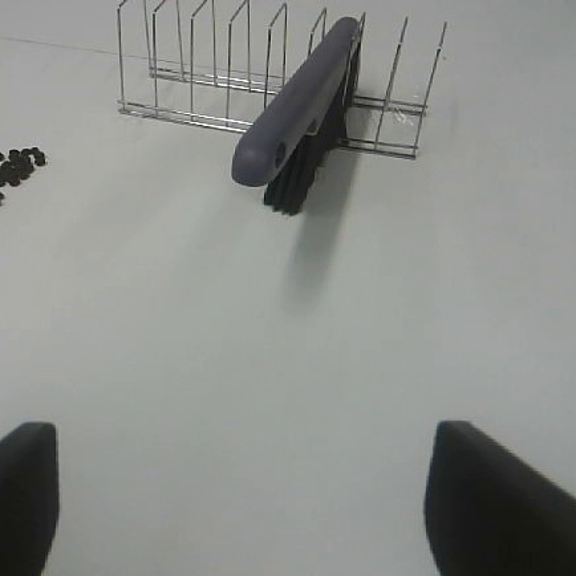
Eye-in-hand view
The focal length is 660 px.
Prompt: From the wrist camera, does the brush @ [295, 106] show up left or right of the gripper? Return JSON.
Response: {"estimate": "right"}

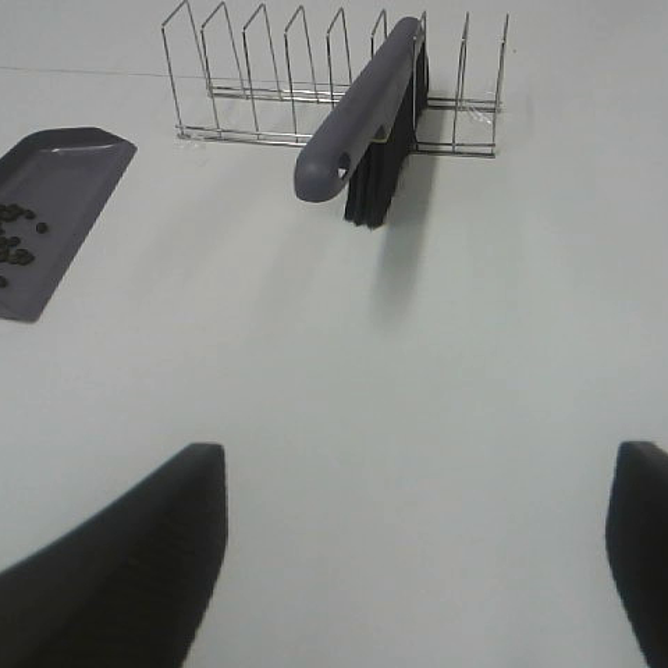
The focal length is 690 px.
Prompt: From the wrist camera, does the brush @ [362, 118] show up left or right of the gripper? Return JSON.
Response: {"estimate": "left"}

